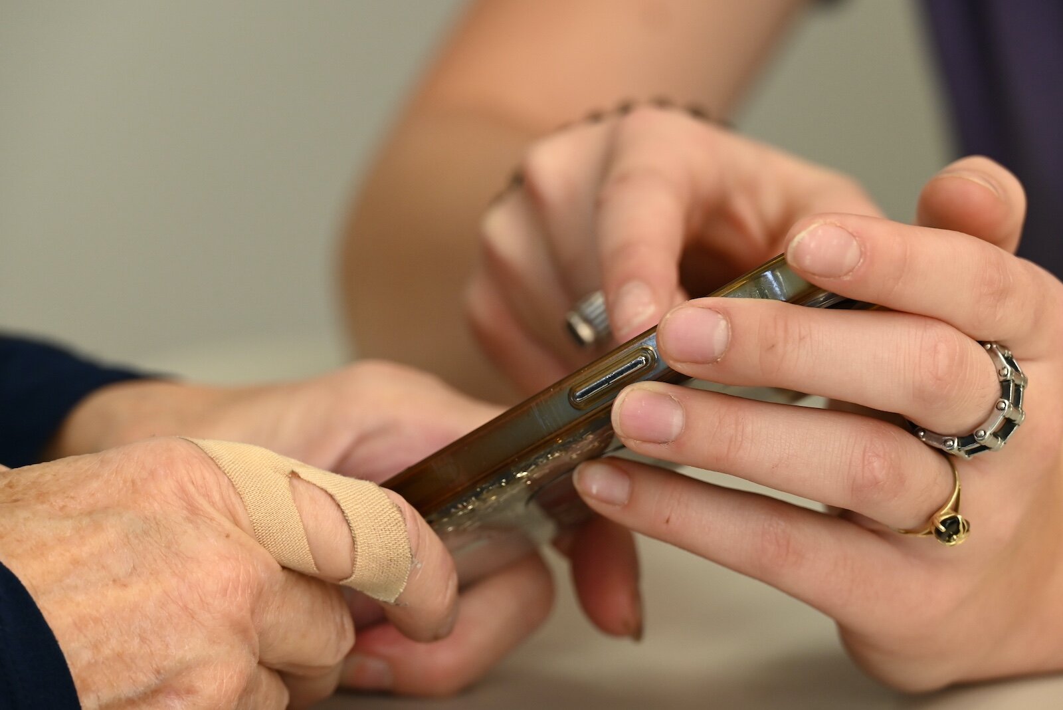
Find the depth of the spot at (392, 451).

43.7cm

Find the depth of the gold ring.

36.1cm

Find the depth of the smartphone.

34.3cm

Find the depth of the spot at (280, 530).

35.2cm

